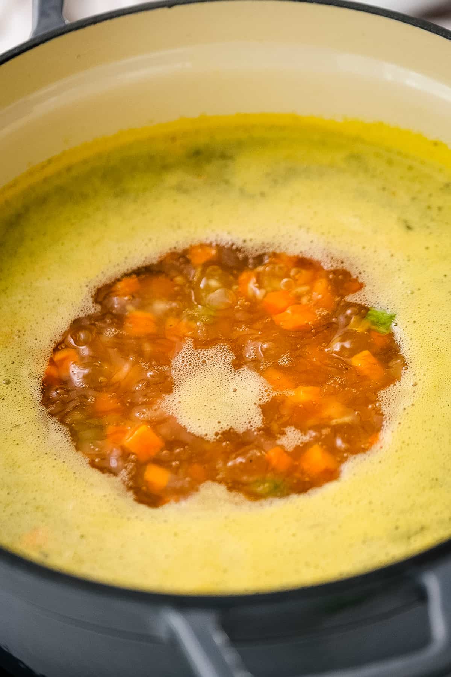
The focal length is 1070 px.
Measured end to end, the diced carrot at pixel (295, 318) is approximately 1.9cm.
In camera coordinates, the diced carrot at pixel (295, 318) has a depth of 48.5cm.
